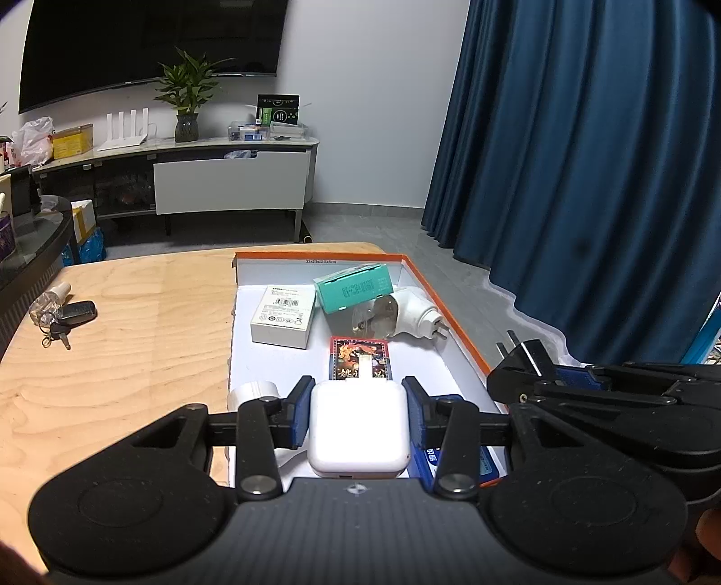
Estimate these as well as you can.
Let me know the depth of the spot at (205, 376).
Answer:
Roughly 29.0 cm.
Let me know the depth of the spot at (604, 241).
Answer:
Roughly 86.6 cm.
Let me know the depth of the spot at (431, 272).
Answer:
Roughly 141.4 cm.
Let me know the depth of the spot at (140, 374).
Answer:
Roughly 27.1 cm.
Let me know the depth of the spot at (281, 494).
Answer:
Roughly 6.0 cm.
